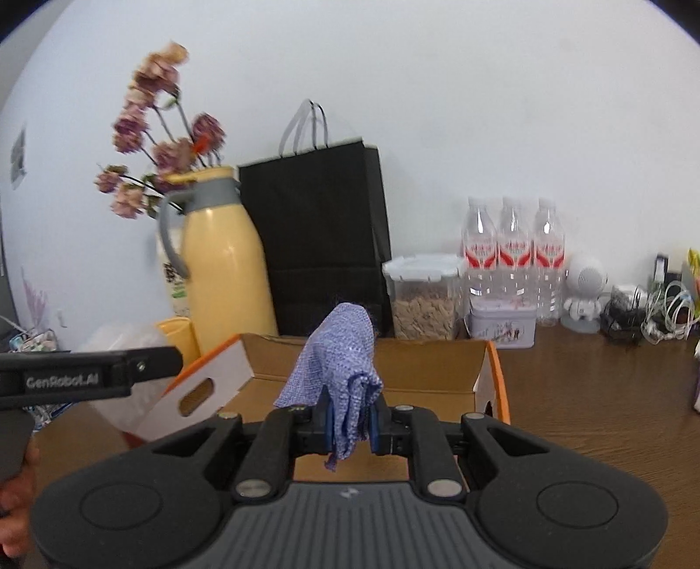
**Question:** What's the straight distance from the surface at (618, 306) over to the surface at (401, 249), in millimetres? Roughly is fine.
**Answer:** 434 mm

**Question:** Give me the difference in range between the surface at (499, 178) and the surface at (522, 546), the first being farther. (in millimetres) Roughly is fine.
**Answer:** 466 mm

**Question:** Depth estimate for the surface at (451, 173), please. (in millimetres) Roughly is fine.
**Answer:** 526 mm

